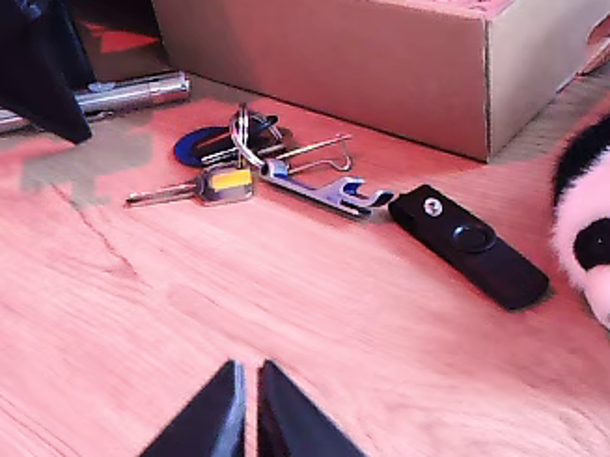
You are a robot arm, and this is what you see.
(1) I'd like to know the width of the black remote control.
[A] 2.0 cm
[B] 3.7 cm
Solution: A
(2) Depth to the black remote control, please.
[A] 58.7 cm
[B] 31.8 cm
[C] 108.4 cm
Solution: B
